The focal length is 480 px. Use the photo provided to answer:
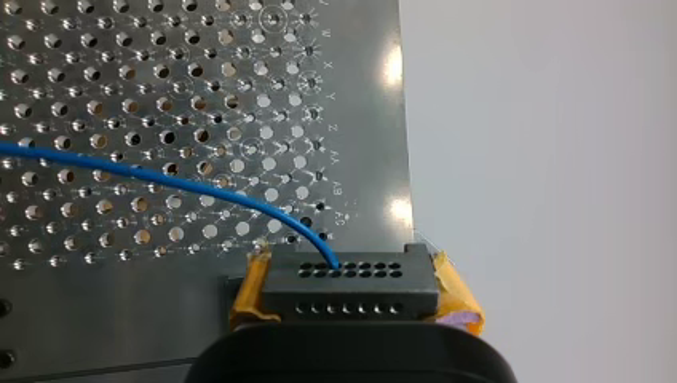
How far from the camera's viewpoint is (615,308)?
0.375m

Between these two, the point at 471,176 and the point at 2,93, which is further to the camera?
the point at 471,176

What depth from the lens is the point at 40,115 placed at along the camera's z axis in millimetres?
285

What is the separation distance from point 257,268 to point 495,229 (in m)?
0.265

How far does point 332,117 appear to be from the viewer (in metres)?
0.311

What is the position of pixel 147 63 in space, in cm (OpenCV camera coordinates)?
(-11.7, -8.6, 29.3)

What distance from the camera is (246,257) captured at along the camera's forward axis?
1.003 ft

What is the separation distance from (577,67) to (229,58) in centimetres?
24.9

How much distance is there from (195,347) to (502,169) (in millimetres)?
242

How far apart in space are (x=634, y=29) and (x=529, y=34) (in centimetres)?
8.6

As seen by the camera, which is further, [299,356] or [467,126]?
[467,126]

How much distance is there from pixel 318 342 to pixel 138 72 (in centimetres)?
26.3

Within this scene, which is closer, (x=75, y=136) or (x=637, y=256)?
(x=75, y=136)

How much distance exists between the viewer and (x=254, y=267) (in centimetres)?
12.3

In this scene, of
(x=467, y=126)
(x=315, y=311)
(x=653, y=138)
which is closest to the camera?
(x=315, y=311)

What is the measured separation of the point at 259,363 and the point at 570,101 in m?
0.347

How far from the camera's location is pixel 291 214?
30.9 cm

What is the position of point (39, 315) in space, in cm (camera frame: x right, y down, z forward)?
(-18.0, 6.6, 28.8)

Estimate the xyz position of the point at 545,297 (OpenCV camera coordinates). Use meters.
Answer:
(0.154, 0.070, 0.363)

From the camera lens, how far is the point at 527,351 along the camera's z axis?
0.365m

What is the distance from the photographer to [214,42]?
299mm

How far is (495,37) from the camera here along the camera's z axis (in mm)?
341

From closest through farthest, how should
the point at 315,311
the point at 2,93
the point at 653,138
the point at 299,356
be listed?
1. the point at 299,356
2. the point at 315,311
3. the point at 2,93
4. the point at 653,138
